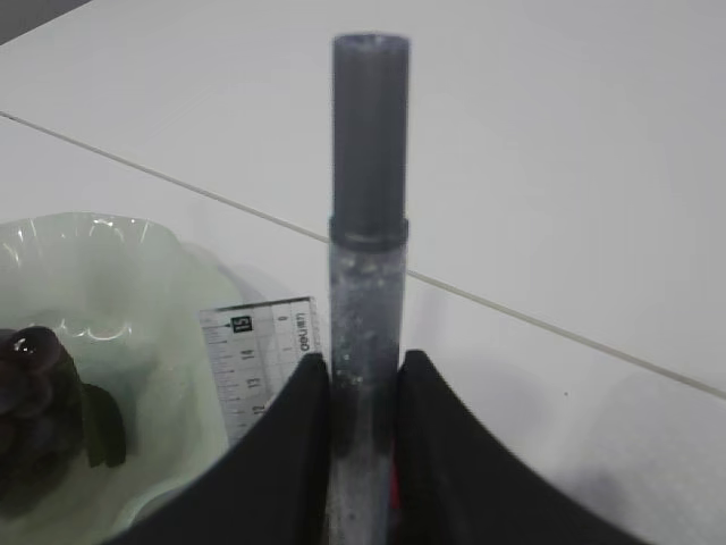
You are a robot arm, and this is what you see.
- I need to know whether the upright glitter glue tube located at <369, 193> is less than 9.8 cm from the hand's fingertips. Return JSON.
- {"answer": true}
